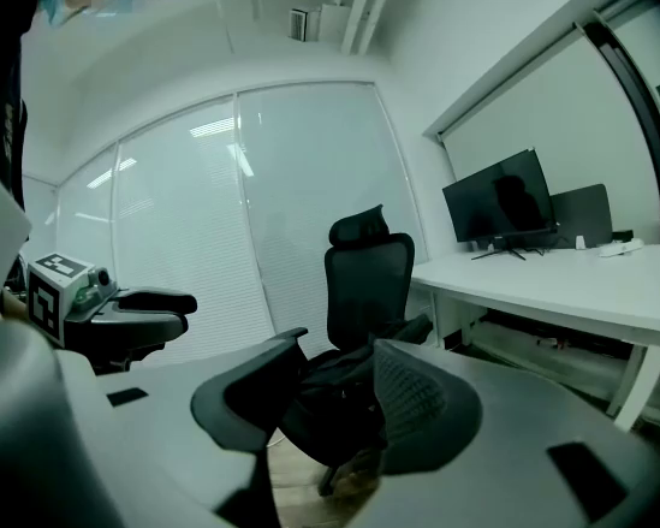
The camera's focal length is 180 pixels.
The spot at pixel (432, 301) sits 132.1 cm from the camera.
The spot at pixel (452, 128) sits 109.2 cm from the camera.
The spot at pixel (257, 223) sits 108.5 cm from the camera.
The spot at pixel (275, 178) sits 109.3 cm from the camera.
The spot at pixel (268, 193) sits 108.9 cm from the camera.
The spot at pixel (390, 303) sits 73.9 cm from the camera.
